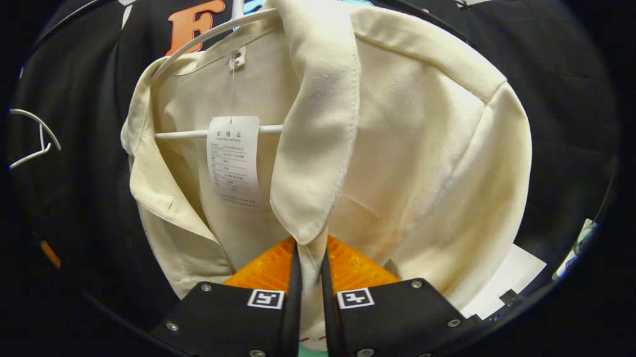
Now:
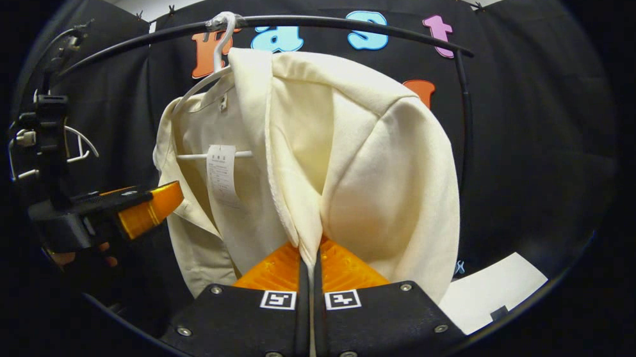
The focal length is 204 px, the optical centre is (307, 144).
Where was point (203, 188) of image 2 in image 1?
[194, 180]
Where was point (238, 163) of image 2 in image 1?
[261, 142]
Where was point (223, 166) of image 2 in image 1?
[237, 147]
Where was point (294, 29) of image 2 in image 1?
hidden
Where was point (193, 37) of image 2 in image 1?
[171, 16]
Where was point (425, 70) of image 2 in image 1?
hidden
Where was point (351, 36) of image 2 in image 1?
hidden
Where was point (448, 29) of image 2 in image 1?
hidden
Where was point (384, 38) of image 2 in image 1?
hidden
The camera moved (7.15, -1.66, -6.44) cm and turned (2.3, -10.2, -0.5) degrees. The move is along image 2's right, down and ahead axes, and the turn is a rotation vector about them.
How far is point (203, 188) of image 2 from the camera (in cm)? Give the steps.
In image 1: (194, 180)
Lens distortion: too large to triangulate
Depth by eye ≈ 28.5 cm
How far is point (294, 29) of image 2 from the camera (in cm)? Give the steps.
In image 1: hidden, so can't triangulate
Depth by eye ≈ 82.2 cm
